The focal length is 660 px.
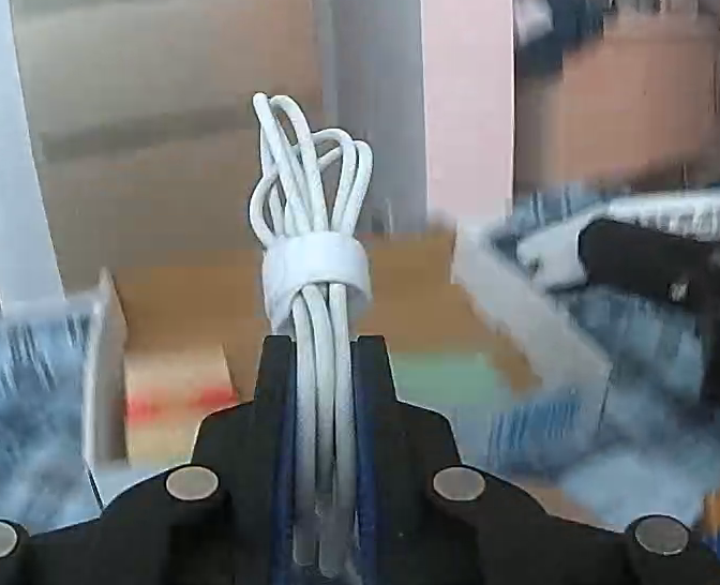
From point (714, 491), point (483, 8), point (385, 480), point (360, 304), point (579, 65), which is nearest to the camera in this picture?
point (385, 480)

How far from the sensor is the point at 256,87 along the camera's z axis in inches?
42.84

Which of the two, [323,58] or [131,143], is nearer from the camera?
[131,143]

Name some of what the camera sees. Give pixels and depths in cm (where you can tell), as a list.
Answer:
- coiled white cable (311,211)
- open cardboard box (429,276): 46.0 cm

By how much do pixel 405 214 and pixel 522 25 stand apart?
52.2 centimetres

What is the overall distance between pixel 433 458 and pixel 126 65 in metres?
1.05

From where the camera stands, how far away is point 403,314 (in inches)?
17.00

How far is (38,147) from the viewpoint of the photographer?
38.35 inches

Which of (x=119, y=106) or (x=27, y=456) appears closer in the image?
(x=27, y=456)

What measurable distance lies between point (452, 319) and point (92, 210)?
2.720 feet

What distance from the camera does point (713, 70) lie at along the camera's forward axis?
65.39 inches

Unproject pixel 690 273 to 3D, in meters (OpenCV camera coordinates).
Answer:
(0.077, -0.002, 0.141)

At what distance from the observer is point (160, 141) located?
1057 millimetres

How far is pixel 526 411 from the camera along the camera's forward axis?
294 mm

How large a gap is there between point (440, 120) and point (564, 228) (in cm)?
123.9

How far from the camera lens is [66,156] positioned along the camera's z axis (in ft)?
3.29

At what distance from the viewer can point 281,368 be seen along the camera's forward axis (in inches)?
4.40

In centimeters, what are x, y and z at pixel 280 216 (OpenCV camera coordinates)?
(-1.8, -1.7, 14.8)
